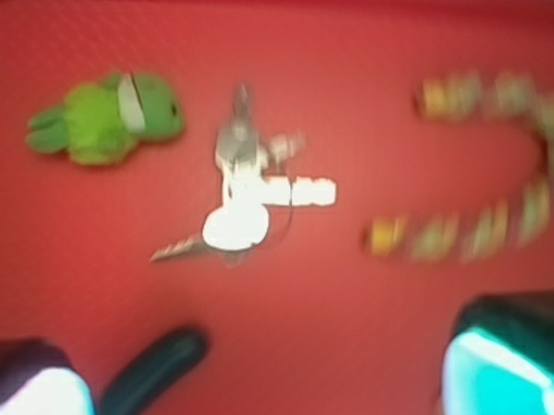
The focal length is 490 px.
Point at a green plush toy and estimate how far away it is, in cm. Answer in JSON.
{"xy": [102, 119], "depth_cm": 23.9}
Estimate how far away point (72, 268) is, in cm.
26.7
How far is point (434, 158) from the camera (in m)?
0.285
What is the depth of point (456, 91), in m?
0.273
